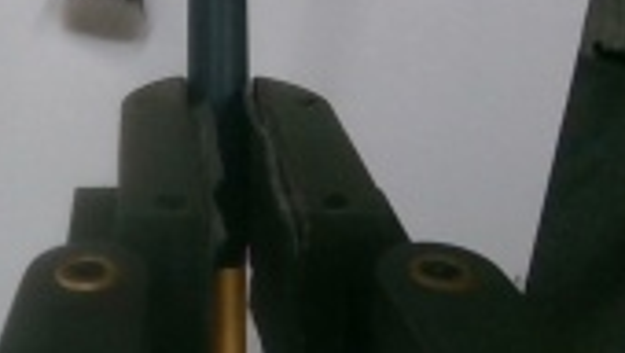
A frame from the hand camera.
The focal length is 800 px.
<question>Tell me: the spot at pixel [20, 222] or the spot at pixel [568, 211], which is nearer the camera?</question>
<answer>The spot at pixel [20, 222]</answer>
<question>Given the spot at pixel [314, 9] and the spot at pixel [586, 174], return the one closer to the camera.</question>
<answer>The spot at pixel [314, 9]</answer>
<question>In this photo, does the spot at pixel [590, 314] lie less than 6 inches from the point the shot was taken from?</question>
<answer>No</answer>
